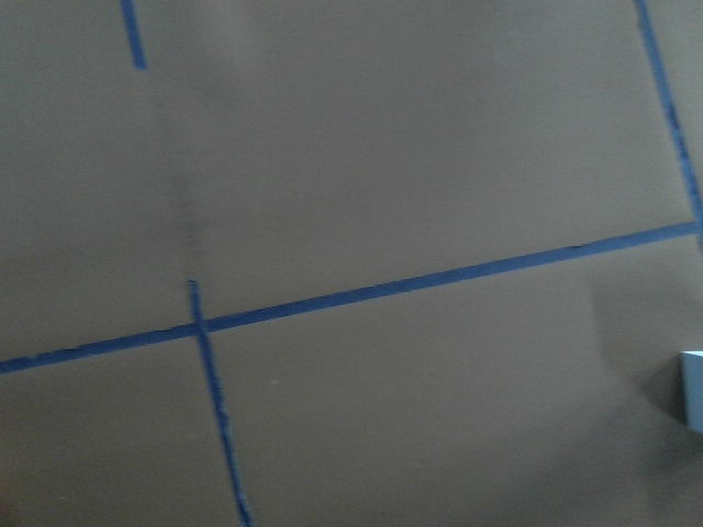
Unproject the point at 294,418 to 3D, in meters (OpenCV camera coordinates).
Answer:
(-0.044, 0.117, 0.394)

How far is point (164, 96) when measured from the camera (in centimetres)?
40.1

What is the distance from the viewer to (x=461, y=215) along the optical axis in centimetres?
39.7

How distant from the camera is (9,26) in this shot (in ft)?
1.32

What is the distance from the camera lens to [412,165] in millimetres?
399

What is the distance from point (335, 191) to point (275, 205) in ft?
0.16

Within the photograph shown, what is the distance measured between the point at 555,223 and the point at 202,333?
0.939 ft

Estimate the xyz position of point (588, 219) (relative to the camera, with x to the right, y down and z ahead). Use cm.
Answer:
(18.3, -3.7, 39.7)

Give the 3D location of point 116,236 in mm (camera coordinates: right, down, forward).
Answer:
(-183, -23, 399)

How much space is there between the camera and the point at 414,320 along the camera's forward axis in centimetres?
39.5

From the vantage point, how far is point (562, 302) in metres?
0.40

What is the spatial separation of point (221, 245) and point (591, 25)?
338 mm

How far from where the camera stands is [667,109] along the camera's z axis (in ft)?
1.31

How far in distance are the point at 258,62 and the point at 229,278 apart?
171 millimetres

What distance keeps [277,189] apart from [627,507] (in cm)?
36.5

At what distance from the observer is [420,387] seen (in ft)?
1.29

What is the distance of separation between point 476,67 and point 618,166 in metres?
0.14

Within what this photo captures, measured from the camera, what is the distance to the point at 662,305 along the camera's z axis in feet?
1.29
